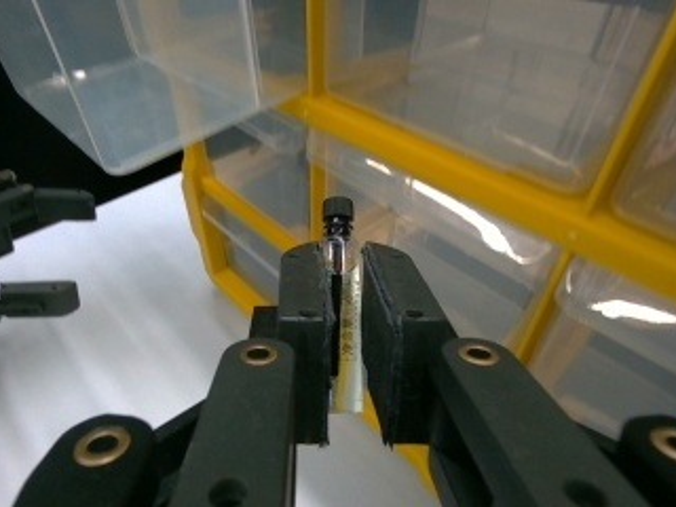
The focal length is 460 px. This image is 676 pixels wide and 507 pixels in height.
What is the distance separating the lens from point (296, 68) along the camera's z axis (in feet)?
0.657

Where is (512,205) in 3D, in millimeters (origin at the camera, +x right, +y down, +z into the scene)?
(57, -16, 155)

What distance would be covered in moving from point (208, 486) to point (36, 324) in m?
0.411

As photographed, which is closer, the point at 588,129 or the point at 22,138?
the point at 588,129

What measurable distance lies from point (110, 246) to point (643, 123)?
0.456m

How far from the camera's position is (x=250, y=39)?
0.174m

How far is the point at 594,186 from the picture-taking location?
137 mm

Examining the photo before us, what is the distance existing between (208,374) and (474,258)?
23.8cm

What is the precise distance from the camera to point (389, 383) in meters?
0.081

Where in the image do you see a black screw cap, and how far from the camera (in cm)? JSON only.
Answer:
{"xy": [339, 210], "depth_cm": 9.8}

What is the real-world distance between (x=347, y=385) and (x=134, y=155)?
0.409 feet

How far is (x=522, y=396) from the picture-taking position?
2.46 inches

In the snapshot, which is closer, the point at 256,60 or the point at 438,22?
the point at 438,22

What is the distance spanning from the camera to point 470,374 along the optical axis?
6.6cm

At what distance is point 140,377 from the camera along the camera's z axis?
1.118ft

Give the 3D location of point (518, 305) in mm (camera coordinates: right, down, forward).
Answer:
(68, 20, 179)

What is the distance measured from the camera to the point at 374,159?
0.192m

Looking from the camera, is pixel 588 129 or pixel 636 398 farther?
pixel 636 398
